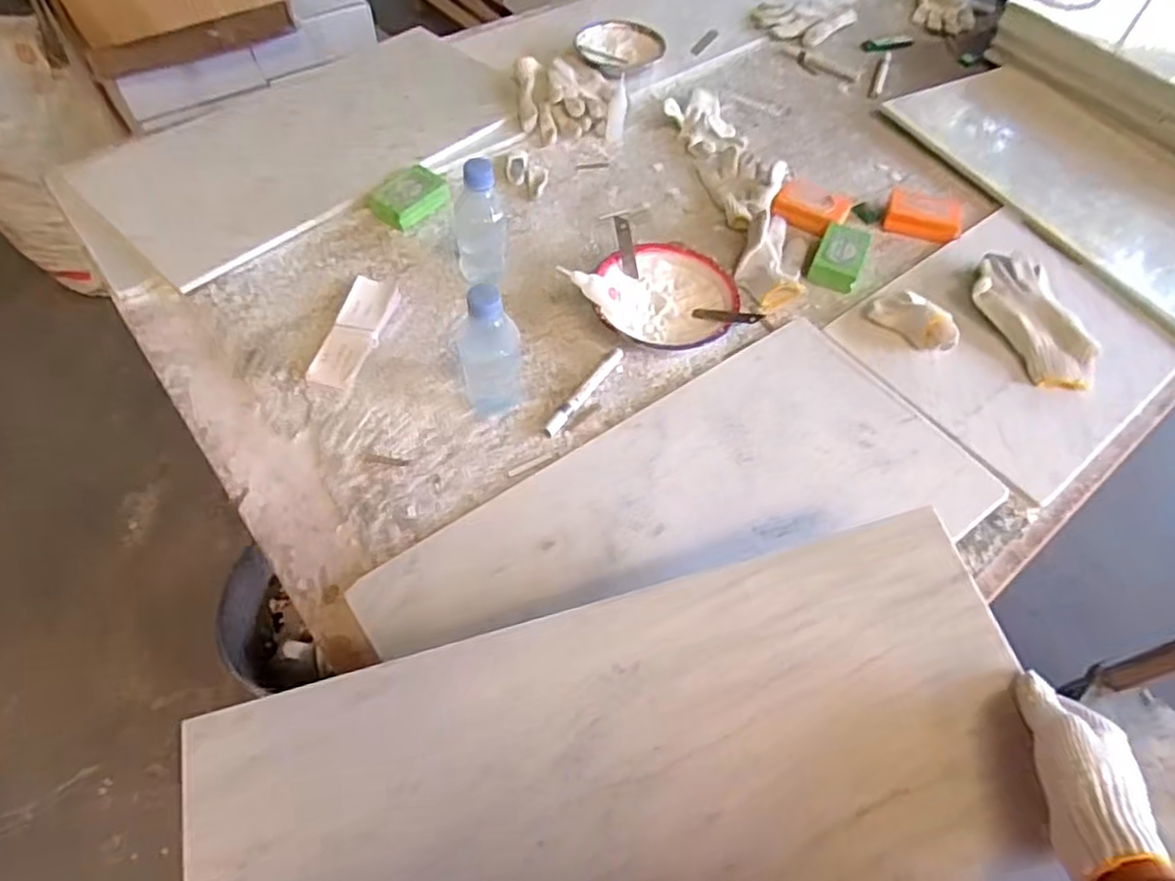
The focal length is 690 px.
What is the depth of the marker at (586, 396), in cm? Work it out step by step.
Edges: (623, 351), (546, 435)
Actual span across the line of sight ~ 12.8 cm
Span in pixels = sqrt((623 - 546)**2 + (435 - 351)**2) = 114 px
Distance from the camera = focal length * actual span / span in pixels = 690 * 12.8 / 114 = 77.5 cm
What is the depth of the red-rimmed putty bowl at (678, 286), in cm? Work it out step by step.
Edges: (593, 272), (728, 273)
Actual span across the line of sight ~ 16.3 cm
Span in pixels = sqrt((728 - 593)**2 + (273 - 272)**2) = 135 px
Distance from the camera = focal length * actual span / span in pixels = 690 * 16.3 / 135 = 83.3 cm
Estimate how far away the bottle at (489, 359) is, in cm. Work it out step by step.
Edges: (477, 284), (503, 414)
Actual span across the line of sight ~ 13.4 cm
Span in pixels = sqrt((503 - 477)**2 + (414 - 284)**2) = 133 px
Distance from the camera = focal length * actual span / span in pixels = 690 * 13.4 / 133 = 69.5 cm
